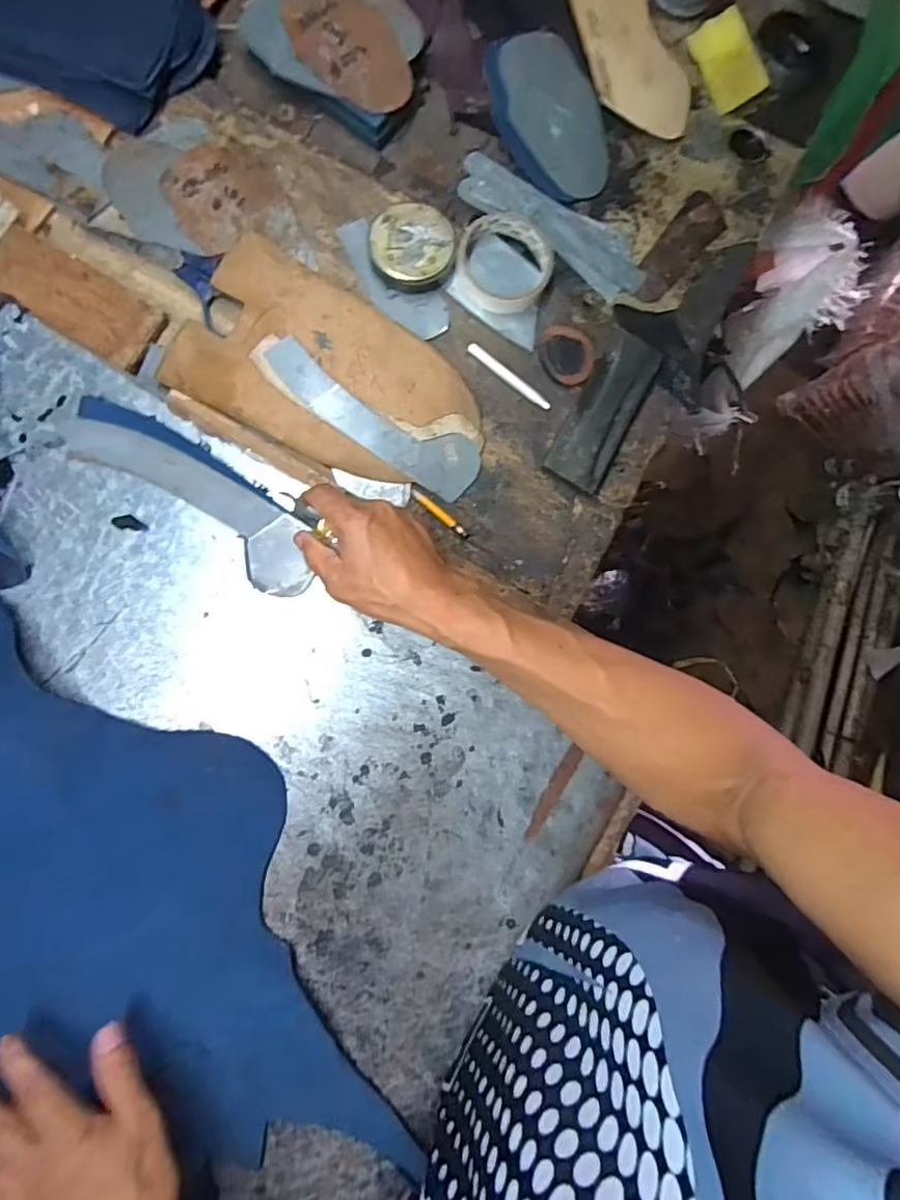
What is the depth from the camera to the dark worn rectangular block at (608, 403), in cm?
53.9
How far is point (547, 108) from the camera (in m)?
0.578
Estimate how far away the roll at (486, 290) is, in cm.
54.5
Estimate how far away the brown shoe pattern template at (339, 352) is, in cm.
52.0
